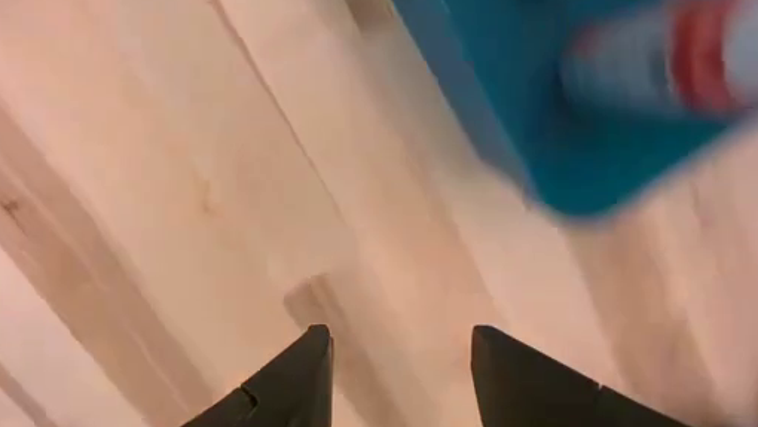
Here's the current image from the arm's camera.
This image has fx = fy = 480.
**Question:** The gripper must shift which way to line up with the small bottle, left or right?
Options: right | left
**Answer:** right

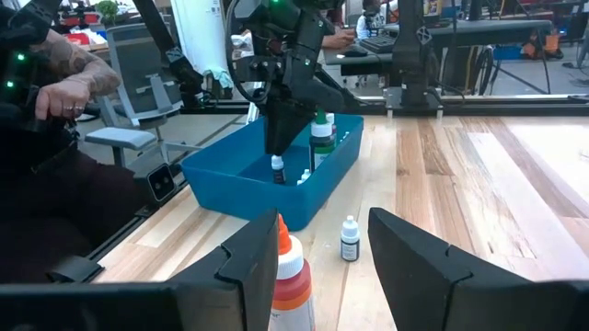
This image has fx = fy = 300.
**Question:** The gripper must shift which way to line up with the white cap seen at 351,233, left or right?
Options: left | right
**Answer:** right

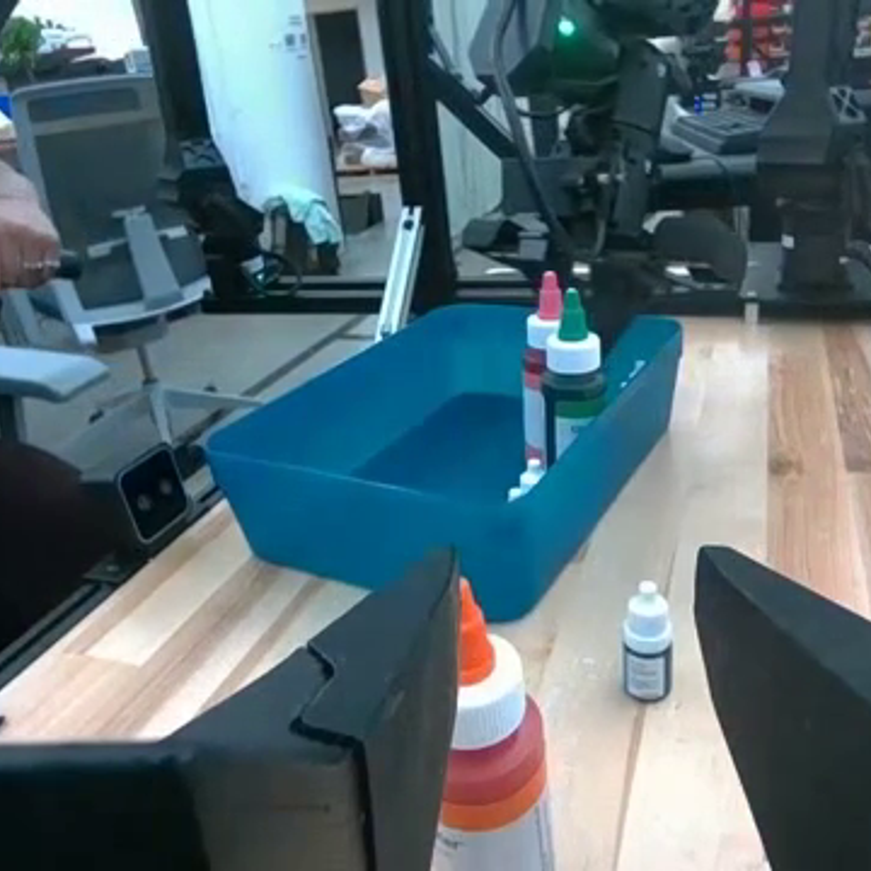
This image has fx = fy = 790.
**Question:** The gripper must shift which way to line up with the white cap seen at 492,700, left or right?
Options: left | right
**Answer:** left

